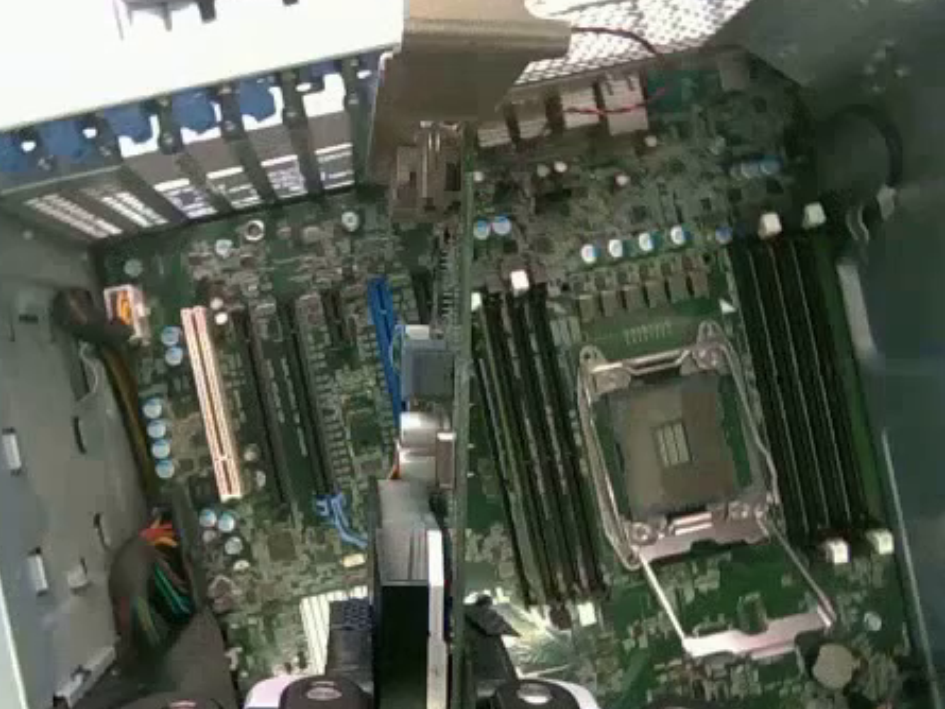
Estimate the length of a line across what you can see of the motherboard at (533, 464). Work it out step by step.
Physical span ~ 31.0 cm
Edges: (197, 554), (853, 379)
Apparent span = sqrt((853 - 197)**2 + (554 - 379)**2) = 679 px
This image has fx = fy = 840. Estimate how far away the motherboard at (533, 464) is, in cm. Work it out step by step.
Depth = focal length * physical span / apparent span = 840 * 31.0 / 679 = 38.4 cm
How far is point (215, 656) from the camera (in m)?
0.349
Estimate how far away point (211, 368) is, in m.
0.380
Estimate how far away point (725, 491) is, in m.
0.381
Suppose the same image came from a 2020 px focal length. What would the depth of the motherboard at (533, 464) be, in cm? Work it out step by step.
Depth = focal length * physical span / apparent span = 2020 * 31.0 / 679 = 92.2 cm
